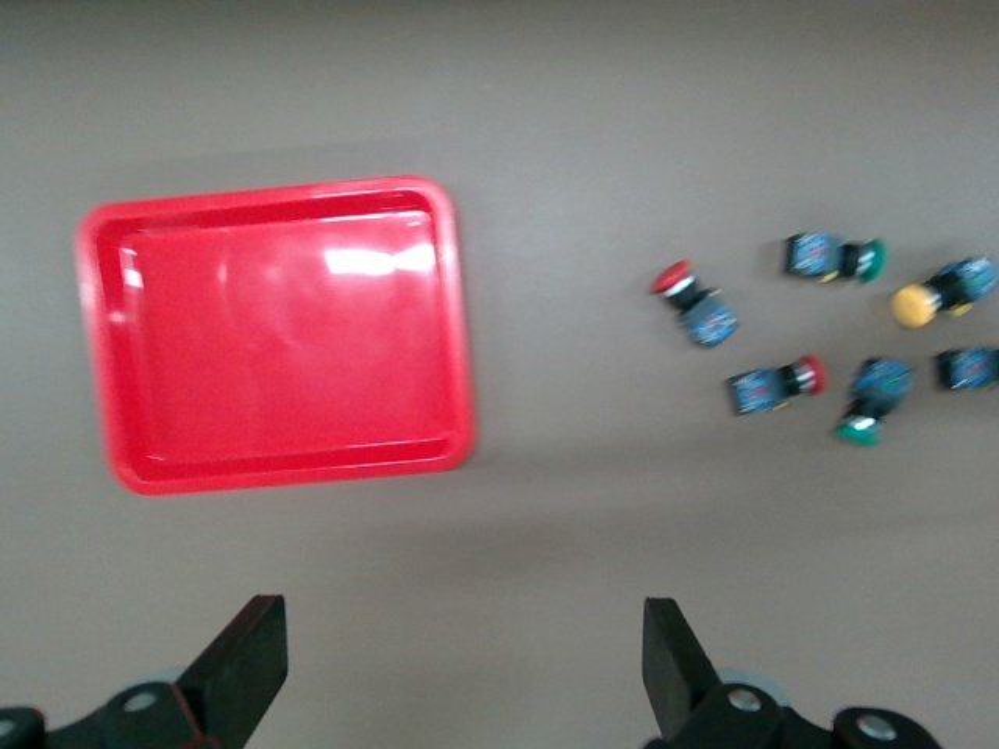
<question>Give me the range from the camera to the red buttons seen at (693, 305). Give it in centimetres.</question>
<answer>54.3 centimetres</answer>
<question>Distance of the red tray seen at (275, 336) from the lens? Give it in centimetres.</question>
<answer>56.4 centimetres</answer>
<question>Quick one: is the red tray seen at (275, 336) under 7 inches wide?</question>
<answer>No</answer>
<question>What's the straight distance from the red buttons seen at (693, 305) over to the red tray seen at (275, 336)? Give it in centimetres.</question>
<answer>38.6 centimetres</answer>
